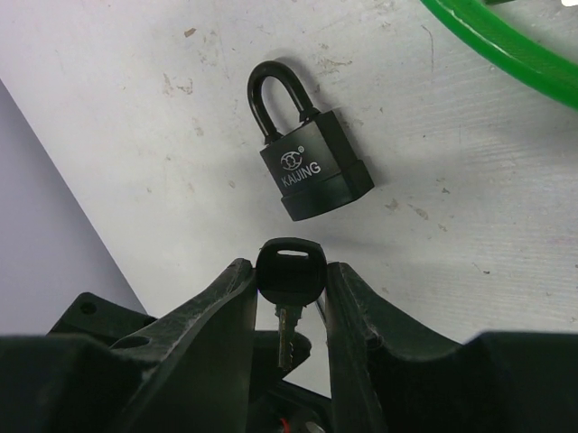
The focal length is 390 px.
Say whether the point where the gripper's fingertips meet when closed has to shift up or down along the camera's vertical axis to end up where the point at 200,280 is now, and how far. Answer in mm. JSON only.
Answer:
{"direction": "down", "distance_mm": 53}

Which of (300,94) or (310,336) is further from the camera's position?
(310,336)

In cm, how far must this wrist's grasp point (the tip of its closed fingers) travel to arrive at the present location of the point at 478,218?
10.4

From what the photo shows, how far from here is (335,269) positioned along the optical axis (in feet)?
0.406

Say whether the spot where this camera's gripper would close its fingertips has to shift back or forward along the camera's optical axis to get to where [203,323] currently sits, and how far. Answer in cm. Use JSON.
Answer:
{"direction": "back", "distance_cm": 6.8}

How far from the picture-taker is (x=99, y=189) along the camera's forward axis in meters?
0.491

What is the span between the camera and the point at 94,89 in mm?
367

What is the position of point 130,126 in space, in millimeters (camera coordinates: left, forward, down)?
(145, 361, -82)

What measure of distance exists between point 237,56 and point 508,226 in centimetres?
17.7

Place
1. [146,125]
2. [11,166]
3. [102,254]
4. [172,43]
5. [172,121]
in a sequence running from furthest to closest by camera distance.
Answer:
[102,254] > [11,166] > [146,125] > [172,121] > [172,43]

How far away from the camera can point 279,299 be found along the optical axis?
14.7 centimetres

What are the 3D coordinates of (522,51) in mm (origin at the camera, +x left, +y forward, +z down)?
(-81, 133, -57)

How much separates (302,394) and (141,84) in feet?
1.130

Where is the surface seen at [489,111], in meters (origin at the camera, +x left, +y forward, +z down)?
(-0.085, 0.163, -0.045)

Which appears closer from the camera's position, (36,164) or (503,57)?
(503,57)

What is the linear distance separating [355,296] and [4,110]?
62.1 cm

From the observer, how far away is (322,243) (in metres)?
0.275

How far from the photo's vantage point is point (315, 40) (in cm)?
19.7

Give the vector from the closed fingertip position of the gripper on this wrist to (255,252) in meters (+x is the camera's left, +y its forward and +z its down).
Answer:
(0.030, 0.190, 0.013)

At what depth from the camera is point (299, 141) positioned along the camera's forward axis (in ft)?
0.677

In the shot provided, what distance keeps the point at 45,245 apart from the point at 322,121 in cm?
53.6

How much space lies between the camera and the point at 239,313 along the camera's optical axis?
0.310ft

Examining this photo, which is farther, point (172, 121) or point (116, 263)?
point (116, 263)

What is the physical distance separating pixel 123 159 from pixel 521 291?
0.370 m

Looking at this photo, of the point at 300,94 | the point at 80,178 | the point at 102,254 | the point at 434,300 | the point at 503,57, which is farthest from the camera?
the point at 102,254

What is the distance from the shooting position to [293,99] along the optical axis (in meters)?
0.208

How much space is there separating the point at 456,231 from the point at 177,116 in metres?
0.220
